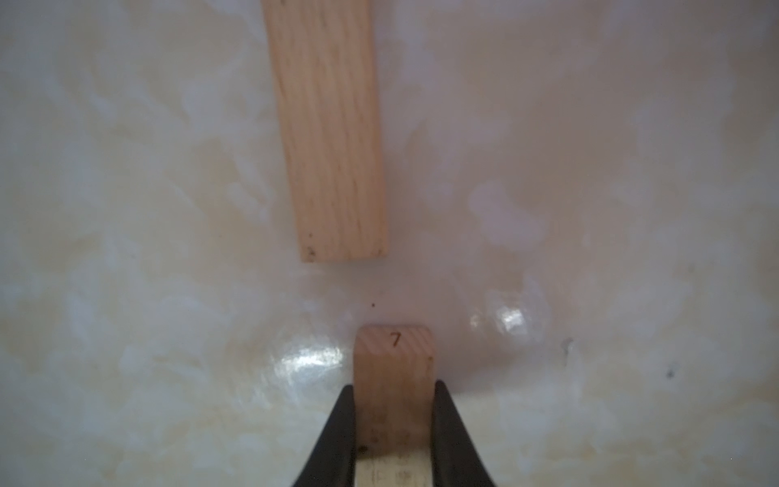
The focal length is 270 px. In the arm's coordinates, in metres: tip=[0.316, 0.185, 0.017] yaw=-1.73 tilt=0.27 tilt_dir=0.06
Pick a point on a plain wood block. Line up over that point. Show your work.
Plain wood block: pixel (393, 349)
Going straight down, the gripper lands at: (387, 400)
Offset right in the picture ~ 0.002 m
Offset up in the picture ~ 0.023 m
Picture right, in the arm's axes = (cos(yaw), sin(yaw)) = (cos(-1.73), sin(-1.73)) = (-0.159, -0.987)
Picture up, in the arm's axes = (-sin(yaw), cos(yaw)) = (0.987, -0.159)
Move = offset right * picture right + offset up * picture up = 0.002 * (-0.159, -0.987) + 0.023 * (0.987, -0.159) = (0.022, -0.006) m
Goal = tip + move = (0.316, 0.185) + (0.022, -0.006) = (0.338, 0.179) m
Distance to move = sqrt(0.022**2 + (-0.006)**2) = 0.023 m
Lined up already (within 0.02 m)? 0.023 >= 0.02, so no
